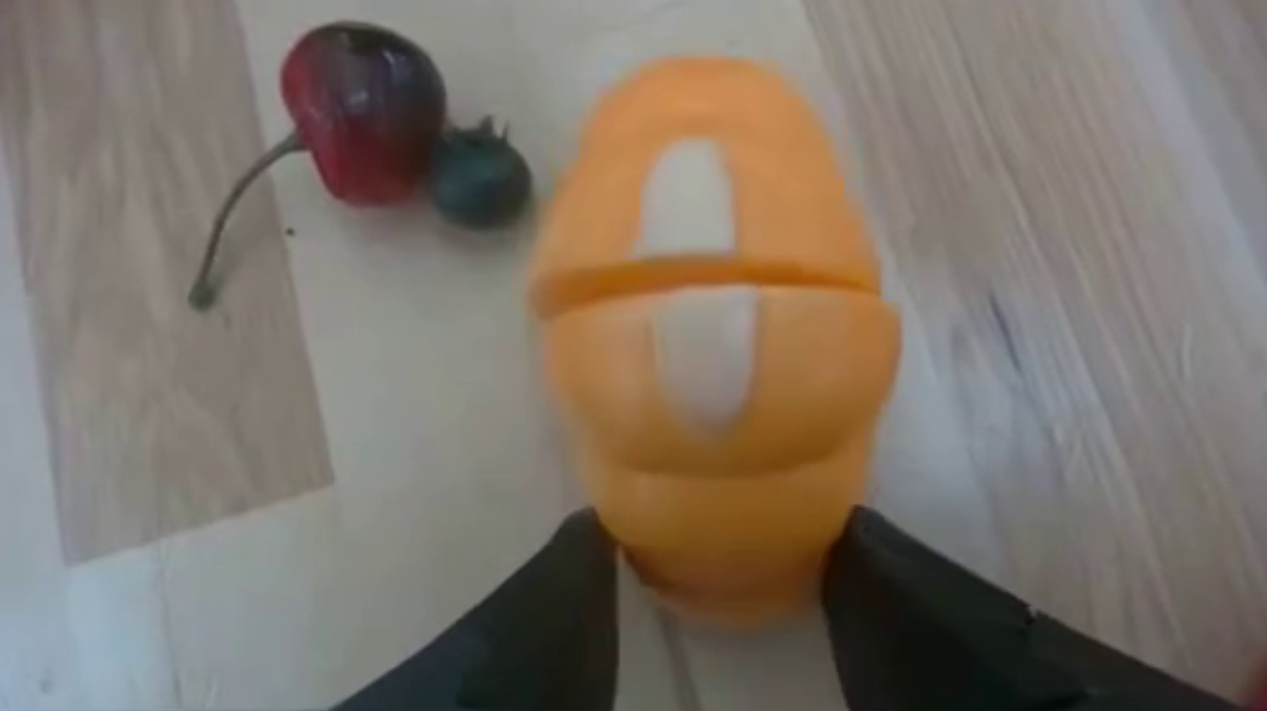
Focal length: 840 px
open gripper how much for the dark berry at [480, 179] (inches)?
~0.5 in.
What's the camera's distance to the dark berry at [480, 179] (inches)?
~4.3 in.
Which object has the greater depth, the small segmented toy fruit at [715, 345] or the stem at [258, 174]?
The stem.
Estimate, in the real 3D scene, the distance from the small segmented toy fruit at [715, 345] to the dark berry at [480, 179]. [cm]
~4.6 cm.
